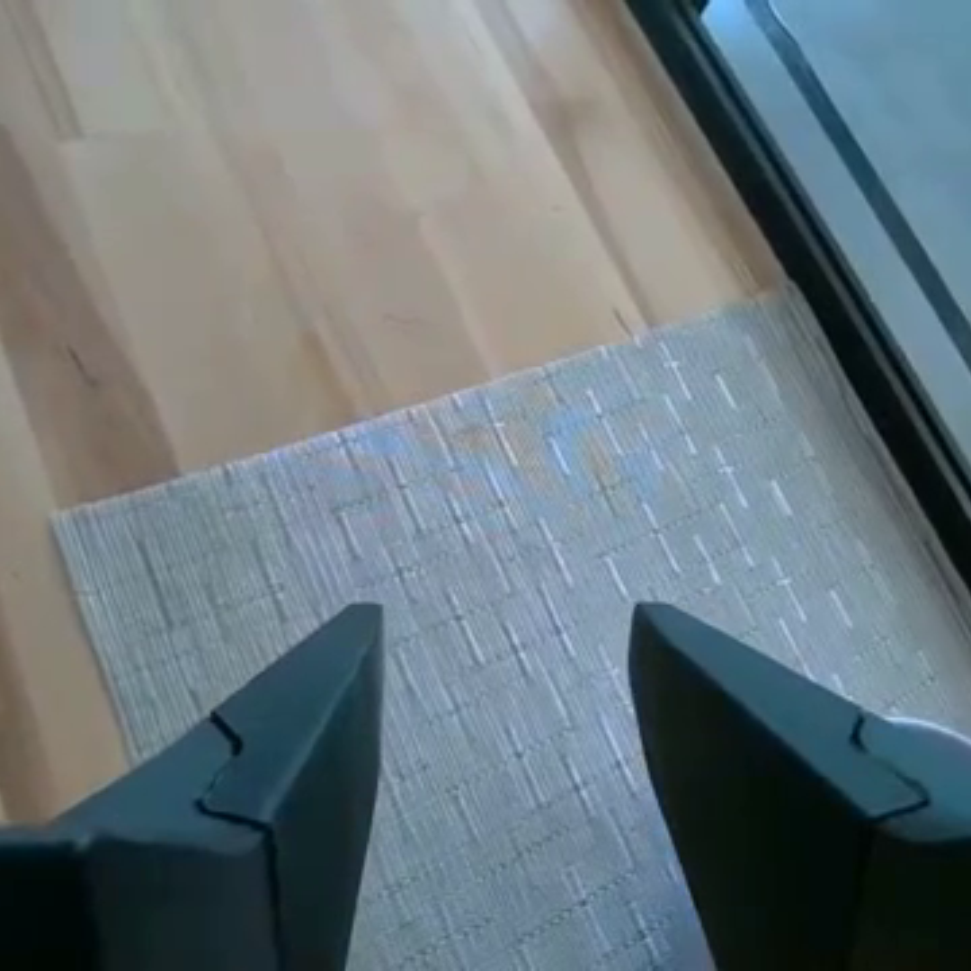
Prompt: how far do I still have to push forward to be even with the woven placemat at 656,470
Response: 26.5 centimeters ahead.

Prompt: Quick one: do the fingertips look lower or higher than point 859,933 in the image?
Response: The fingertips are higher in the image.

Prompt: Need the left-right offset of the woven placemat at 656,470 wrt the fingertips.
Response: About 8.8 centimeters to the right.

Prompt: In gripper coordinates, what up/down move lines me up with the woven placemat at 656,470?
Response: Shift 7.1 centimeters down.

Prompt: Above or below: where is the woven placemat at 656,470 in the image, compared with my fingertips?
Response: The woven placemat at 656,470 appears above the fingertips in the image.

